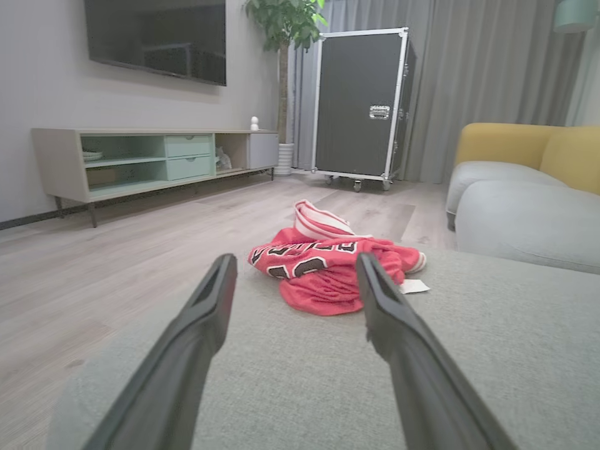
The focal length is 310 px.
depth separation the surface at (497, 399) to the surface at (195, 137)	2.0 metres
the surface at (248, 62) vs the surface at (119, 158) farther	the surface at (248, 62)
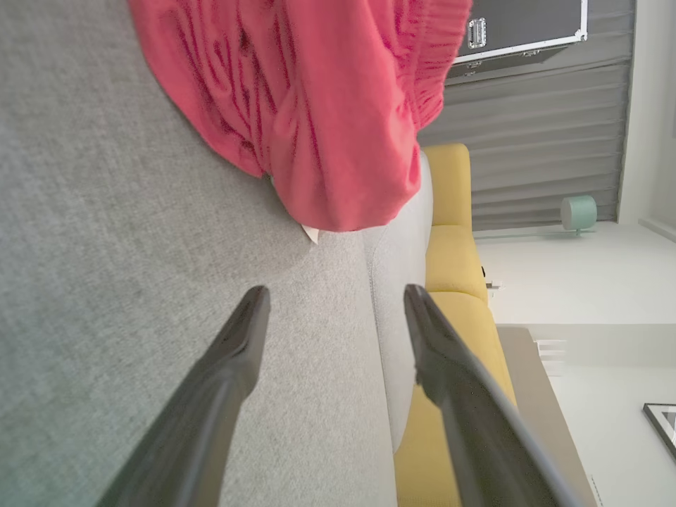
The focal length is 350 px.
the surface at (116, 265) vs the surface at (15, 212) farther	the surface at (116, 265)
